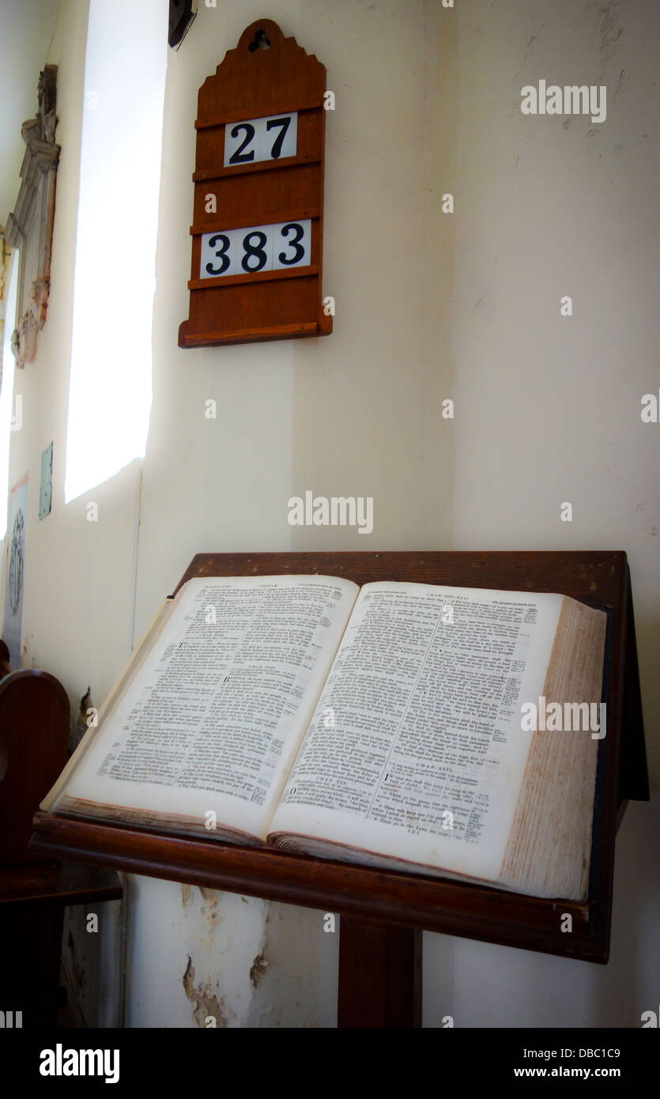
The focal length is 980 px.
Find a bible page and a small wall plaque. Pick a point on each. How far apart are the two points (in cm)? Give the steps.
Bible page: at (423, 729), depth ≈ 101.9 cm
Small wall plaque: at (258, 194), depth ≈ 174.1 cm
Gap across the image ≈ 84.4 cm
Depth gap = 174.1 − 101.9 = 72.2 cm
Straight-line distance = √(gap across the image² + depth gap²) = √(84.4² + 72.2²) = 111.1 cm
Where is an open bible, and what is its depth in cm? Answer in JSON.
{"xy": [358, 729], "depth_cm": 104.4}
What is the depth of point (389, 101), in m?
1.720
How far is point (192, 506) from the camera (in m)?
1.797
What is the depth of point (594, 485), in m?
1.473
